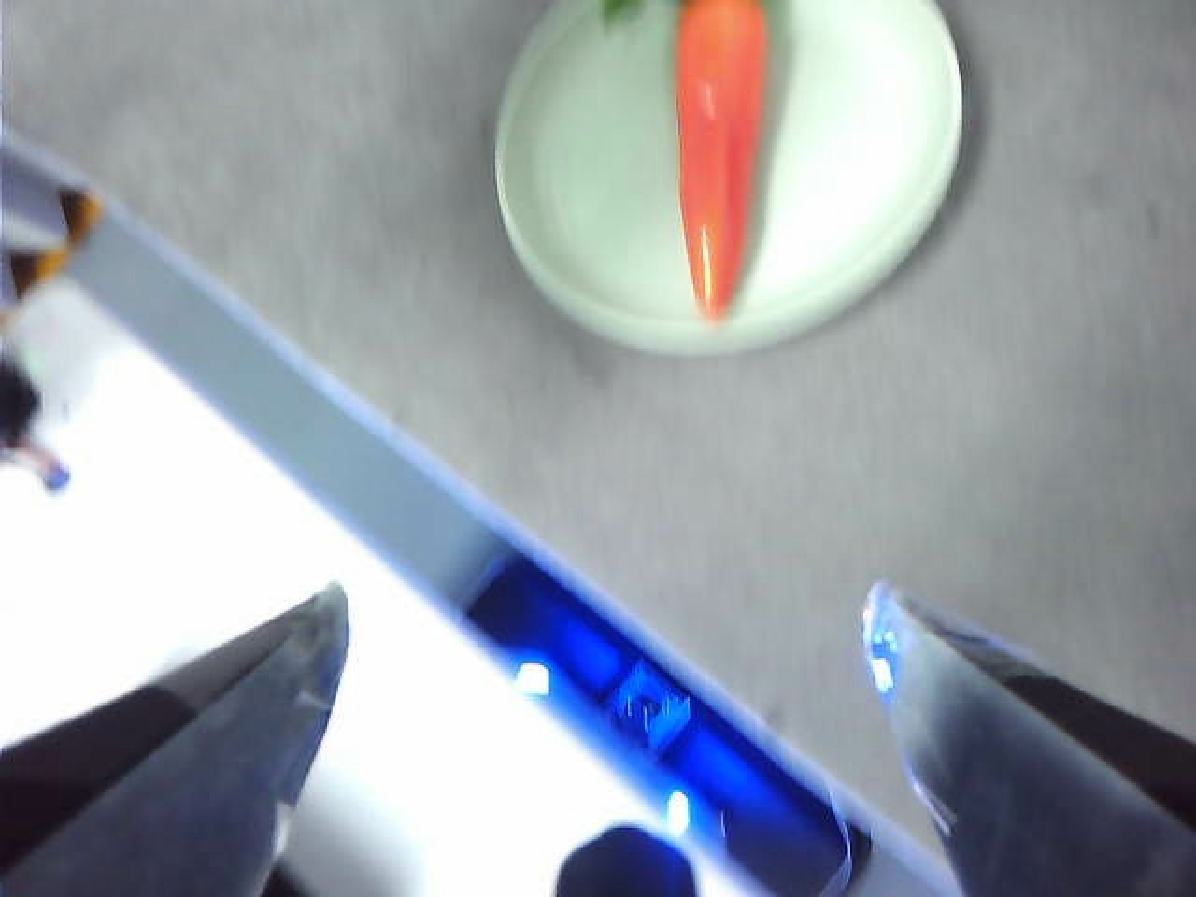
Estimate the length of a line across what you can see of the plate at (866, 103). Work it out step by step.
Actual size: about 20.0 cm
Opposite edges: (498, 177), (950, 177)
Size in pixels = 950 - 498 = 452 px
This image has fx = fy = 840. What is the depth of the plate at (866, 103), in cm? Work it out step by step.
Depth = focal length * actual size / size in pixels = 840 * 20.0 / 452 = 37.2 cm
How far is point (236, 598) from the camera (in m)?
0.417
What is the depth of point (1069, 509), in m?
0.312
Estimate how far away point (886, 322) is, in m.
0.346
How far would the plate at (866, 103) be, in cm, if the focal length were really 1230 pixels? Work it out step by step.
Depth = focal length * actual size / size in pixels = 1230 * 20.0 / 452 = 54.4 cm
